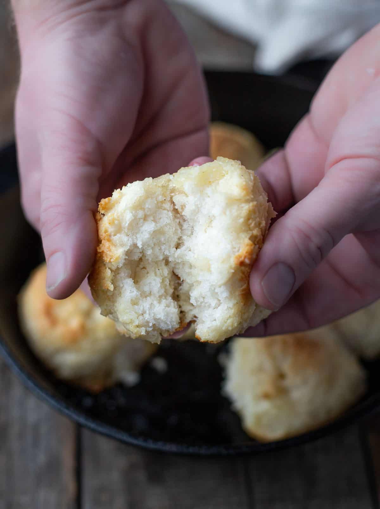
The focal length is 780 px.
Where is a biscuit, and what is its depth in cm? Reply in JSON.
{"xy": [182, 252], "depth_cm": 28.5}
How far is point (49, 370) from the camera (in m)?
0.417
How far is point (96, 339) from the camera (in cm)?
41.5
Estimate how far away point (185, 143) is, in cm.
37.8
